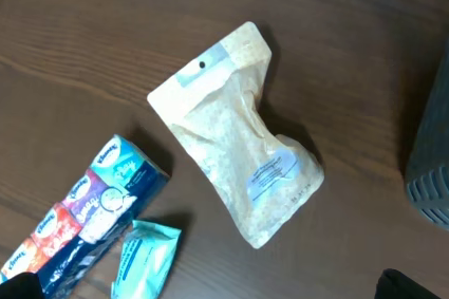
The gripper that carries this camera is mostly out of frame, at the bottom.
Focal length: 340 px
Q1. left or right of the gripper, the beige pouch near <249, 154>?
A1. right

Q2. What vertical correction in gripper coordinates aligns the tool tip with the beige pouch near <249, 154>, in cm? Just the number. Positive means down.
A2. 7

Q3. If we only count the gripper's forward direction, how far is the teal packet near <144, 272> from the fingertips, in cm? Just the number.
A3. 21

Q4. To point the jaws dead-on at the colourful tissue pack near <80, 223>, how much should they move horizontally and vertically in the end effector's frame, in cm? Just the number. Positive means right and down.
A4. [-12, 15]

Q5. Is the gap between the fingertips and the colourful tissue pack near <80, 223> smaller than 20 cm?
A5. Nope

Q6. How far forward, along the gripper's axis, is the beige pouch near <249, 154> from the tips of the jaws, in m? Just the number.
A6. 0.27

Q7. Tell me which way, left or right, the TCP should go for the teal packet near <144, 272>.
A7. left

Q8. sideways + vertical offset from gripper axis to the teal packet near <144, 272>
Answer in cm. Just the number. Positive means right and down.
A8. [-4, 19]

